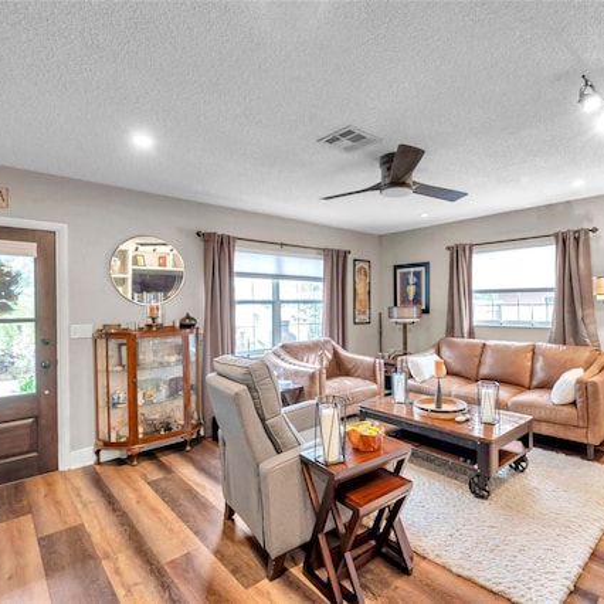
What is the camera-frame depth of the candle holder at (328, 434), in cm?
190.0
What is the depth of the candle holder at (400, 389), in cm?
350.2
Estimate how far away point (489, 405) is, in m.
2.99
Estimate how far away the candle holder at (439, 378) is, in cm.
316.5
